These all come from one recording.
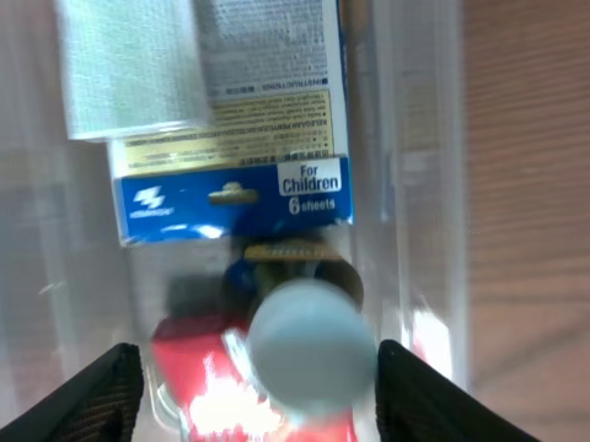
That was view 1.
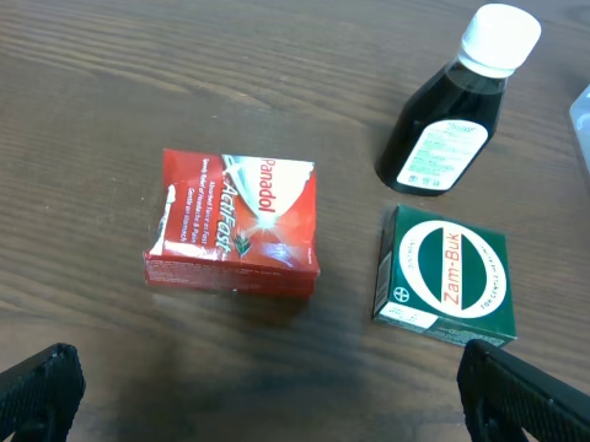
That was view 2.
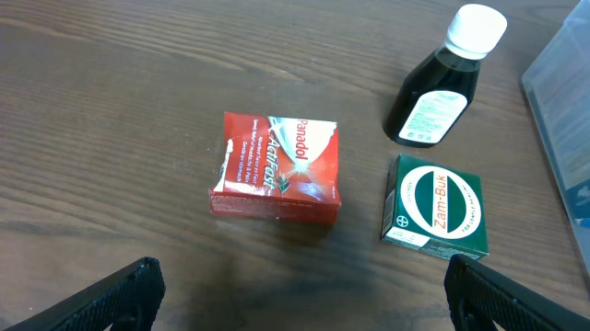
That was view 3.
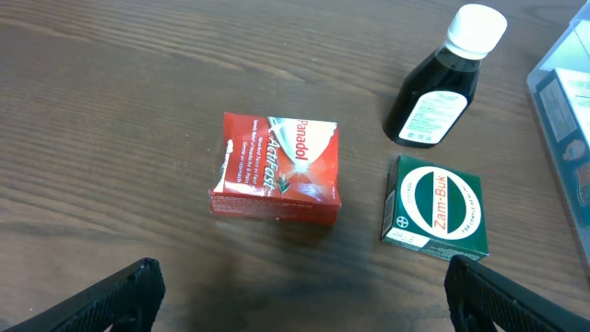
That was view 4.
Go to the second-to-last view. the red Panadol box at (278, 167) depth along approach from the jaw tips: 10.6cm
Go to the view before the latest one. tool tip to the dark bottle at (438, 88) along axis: 14.1cm
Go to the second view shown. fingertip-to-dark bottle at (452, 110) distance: 17.5cm
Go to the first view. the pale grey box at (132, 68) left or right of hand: left
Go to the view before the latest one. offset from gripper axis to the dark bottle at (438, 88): 9.9cm right, 3.0cm up
